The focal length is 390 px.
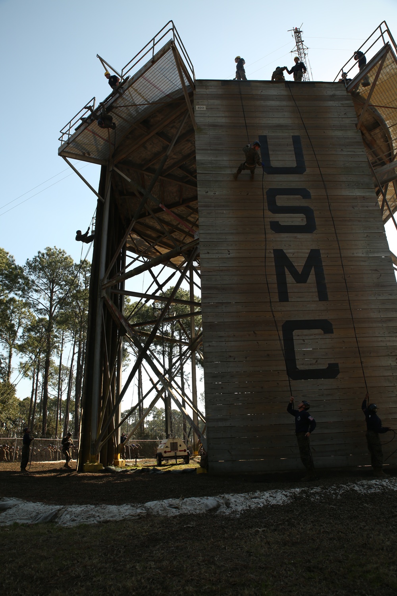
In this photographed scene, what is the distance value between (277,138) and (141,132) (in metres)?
5.91

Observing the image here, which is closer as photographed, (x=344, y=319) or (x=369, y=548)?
(x=369, y=548)

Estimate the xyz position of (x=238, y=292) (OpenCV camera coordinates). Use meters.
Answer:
(1.11, -0.16, 10.87)

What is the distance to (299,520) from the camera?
5.11 metres

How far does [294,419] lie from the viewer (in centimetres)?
981

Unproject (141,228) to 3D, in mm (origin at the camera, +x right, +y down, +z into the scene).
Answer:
(-3119, -3792, 21219)

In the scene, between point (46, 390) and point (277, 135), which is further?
point (46, 390)

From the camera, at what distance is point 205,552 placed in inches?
161

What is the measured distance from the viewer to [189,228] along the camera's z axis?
1664cm

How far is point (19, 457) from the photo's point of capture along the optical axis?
23.4 meters

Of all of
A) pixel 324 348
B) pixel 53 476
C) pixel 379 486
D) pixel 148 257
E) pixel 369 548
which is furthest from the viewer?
pixel 148 257

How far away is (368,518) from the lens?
5.05 metres

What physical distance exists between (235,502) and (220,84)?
12754mm

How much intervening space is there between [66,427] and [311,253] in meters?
37.7

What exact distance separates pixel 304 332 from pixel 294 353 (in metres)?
0.66

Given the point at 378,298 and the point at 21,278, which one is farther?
the point at 21,278

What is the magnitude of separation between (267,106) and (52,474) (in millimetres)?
14434

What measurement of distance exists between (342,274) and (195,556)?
9.07 m

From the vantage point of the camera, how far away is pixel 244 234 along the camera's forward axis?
450 inches

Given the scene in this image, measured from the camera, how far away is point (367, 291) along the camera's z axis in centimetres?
1115

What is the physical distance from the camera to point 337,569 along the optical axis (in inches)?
140

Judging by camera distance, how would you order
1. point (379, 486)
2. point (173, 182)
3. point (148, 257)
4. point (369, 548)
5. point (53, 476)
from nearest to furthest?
point (369, 548) < point (379, 486) < point (53, 476) < point (173, 182) < point (148, 257)

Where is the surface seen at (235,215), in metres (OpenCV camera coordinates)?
(1.11, -2.45, 11.59)
